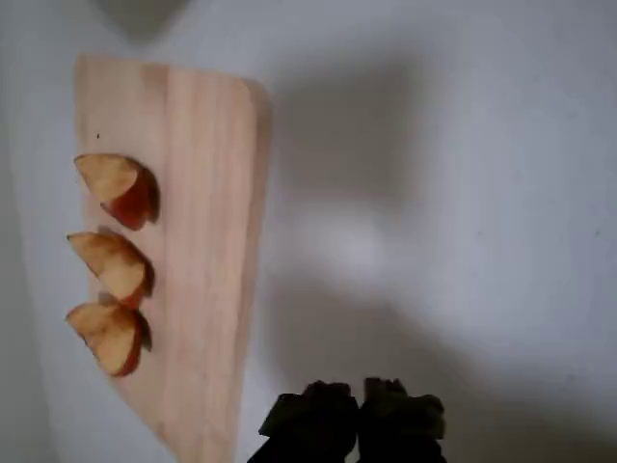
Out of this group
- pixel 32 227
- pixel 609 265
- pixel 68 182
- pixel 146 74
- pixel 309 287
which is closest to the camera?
pixel 609 265

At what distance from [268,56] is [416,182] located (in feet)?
0.207

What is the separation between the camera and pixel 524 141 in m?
0.072

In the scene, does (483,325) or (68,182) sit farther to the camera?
(68,182)

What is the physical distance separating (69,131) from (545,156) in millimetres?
255

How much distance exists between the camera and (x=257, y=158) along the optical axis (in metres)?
0.116

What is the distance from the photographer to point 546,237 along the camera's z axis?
73 mm

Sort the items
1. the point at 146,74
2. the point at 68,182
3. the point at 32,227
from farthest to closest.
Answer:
the point at 32,227 → the point at 68,182 → the point at 146,74

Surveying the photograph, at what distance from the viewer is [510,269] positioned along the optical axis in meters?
0.079

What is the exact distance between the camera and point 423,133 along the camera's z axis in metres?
0.083

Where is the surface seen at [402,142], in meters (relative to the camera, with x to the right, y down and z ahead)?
(0.031, -0.029, 0.087)

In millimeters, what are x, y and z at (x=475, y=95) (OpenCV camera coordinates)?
(43, -35, 75)

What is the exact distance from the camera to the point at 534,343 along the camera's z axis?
0.261 ft

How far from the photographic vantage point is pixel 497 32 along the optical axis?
0.229 ft

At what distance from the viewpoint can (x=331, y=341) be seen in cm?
11.8

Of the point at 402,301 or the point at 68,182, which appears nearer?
the point at 402,301

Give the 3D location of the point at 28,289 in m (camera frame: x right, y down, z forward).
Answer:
(-0.289, 0.042, 0.383)

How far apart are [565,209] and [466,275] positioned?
0.97 inches

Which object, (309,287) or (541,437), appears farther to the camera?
(309,287)

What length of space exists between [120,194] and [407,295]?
0.110 m

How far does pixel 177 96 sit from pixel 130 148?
44mm

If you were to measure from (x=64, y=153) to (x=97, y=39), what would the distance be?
93 mm

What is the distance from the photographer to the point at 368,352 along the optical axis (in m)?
0.109
